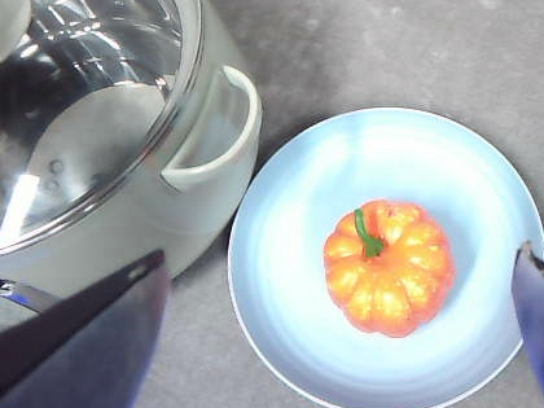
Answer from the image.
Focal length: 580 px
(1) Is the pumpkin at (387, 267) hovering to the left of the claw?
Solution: no
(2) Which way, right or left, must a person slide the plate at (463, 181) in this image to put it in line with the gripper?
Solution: left
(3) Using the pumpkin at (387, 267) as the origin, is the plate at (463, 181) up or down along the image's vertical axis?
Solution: up
